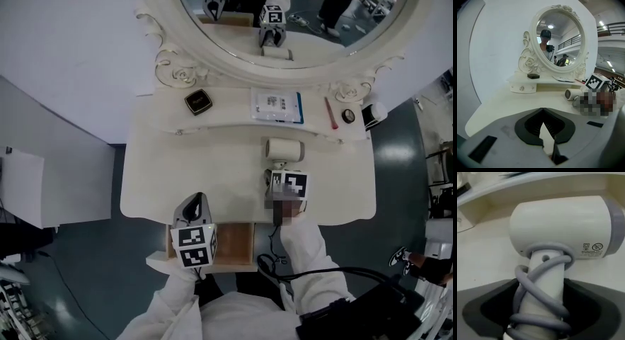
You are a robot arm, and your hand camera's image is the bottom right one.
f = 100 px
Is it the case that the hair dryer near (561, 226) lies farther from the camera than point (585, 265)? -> No
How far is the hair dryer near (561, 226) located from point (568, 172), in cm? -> 8.3
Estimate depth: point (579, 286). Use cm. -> 8.0
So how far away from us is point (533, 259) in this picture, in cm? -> 9.7
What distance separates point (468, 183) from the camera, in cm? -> 17.6
